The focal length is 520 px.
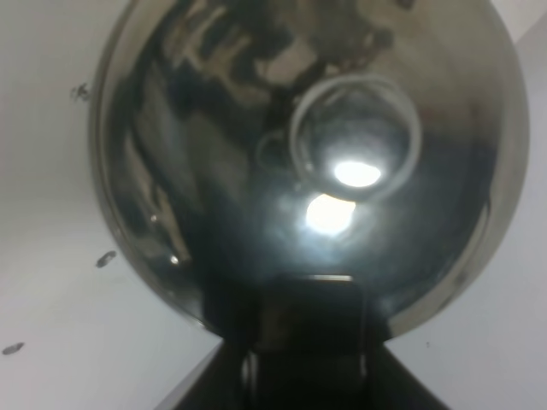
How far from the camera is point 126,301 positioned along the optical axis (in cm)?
35.2

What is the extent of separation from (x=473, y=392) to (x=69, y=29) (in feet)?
1.367

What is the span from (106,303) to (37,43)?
0.198 m

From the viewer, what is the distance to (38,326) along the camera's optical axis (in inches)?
12.25

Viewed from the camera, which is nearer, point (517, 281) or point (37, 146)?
point (37, 146)

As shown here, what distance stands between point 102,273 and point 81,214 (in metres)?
0.061

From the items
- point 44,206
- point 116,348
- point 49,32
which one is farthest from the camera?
point 116,348

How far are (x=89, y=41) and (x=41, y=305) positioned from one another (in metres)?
0.168

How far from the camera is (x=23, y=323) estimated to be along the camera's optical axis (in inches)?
11.82

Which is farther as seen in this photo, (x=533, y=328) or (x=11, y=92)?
(x=533, y=328)

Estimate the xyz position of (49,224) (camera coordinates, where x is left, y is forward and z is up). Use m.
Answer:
(0.109, 0.254, -0.009)

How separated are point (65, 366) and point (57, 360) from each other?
0.015 metres

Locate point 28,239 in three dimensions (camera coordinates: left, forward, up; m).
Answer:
(0.119, 0.253, -0.016)

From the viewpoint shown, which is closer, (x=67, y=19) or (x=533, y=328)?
(x=67, y=19)

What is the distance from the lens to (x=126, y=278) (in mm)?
329

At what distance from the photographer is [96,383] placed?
0.415m

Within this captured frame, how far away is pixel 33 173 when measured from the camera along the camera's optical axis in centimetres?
22.5

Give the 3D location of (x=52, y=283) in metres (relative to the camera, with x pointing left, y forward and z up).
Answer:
(0.123, 0.289, -0.042)

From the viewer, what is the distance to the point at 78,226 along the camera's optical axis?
268 mm

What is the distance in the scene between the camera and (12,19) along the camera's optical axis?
0.567 ft

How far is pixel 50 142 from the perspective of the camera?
219 mm

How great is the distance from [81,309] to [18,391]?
0.083 metres

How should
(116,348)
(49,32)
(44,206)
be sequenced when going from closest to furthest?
(49,32)
(44,206)
(116,348)
